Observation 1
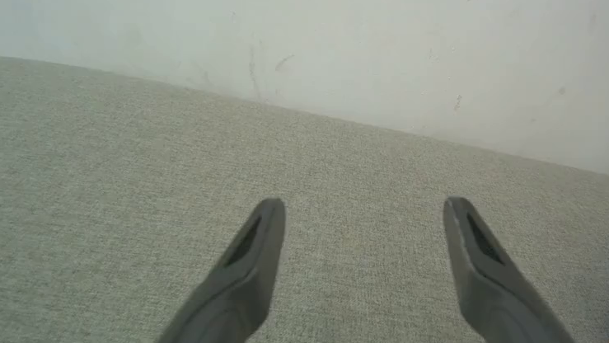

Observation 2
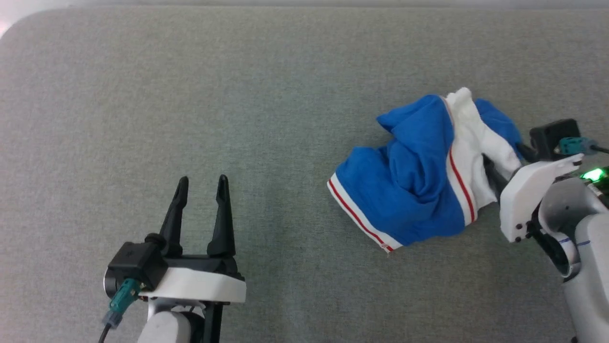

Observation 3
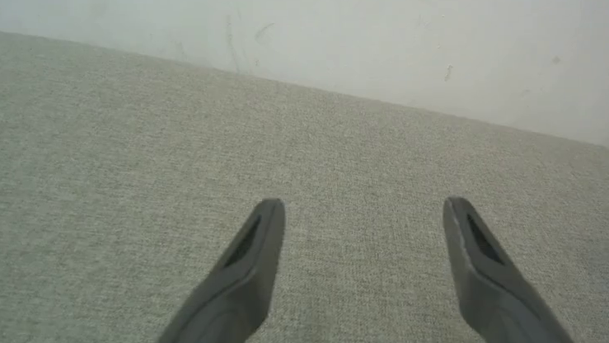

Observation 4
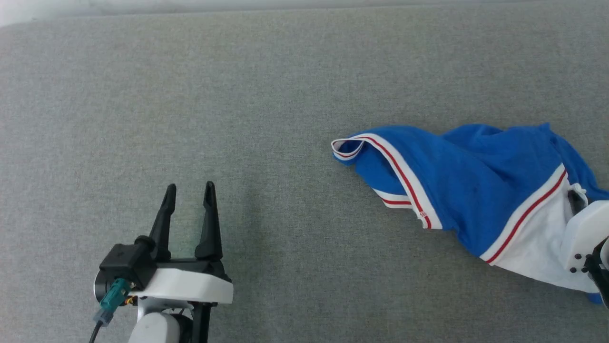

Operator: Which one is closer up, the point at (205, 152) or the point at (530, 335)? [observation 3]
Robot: point at (530, 335)
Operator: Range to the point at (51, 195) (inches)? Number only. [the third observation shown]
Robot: 8.3
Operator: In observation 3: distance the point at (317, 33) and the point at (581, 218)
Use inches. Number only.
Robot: 13.8
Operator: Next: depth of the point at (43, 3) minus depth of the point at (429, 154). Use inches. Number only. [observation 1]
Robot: 6.8
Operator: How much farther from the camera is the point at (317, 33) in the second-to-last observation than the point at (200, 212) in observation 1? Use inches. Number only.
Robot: 9.3
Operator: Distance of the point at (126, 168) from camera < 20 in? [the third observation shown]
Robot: yep
